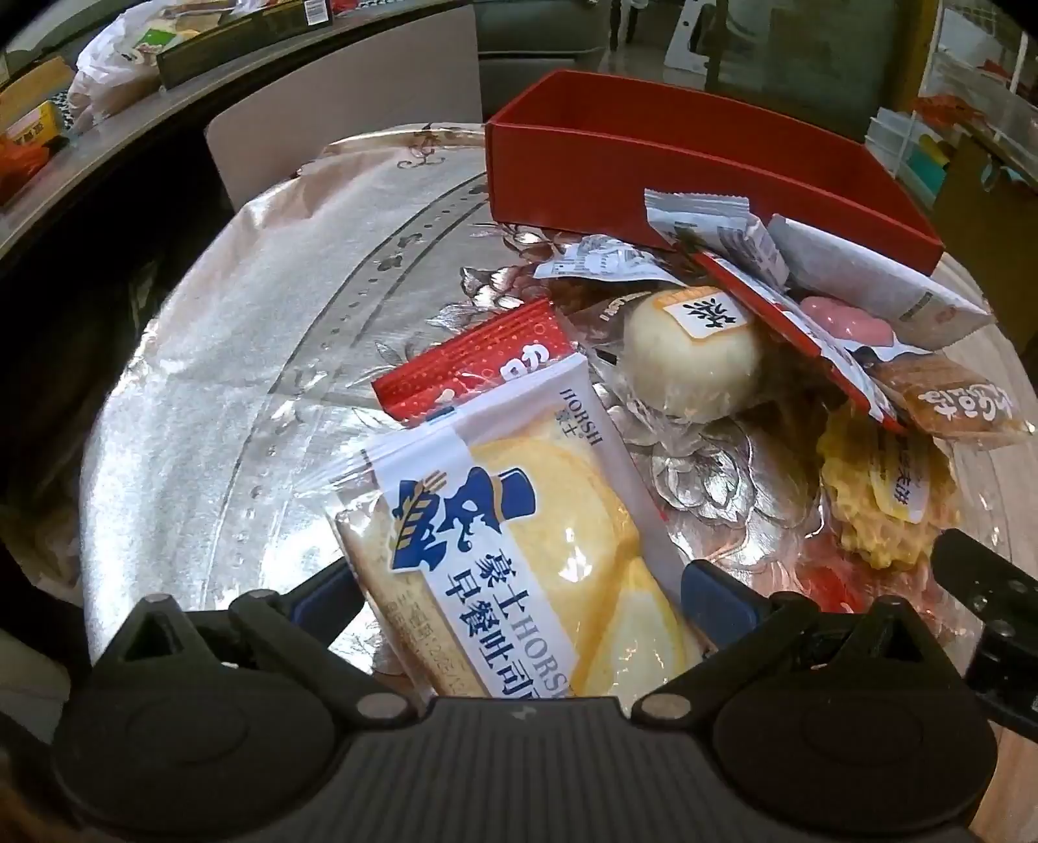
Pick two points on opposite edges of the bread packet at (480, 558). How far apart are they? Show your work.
Actual size ≈ 8.6 cm
Edges: (384, 617), (633, 466)
Apparent size = sqrt((633 - 384)^2 + (617 - 466)^2) = 291 px
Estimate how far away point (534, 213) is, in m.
0.27
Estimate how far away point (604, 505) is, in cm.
13.7
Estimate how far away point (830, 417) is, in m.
0.18
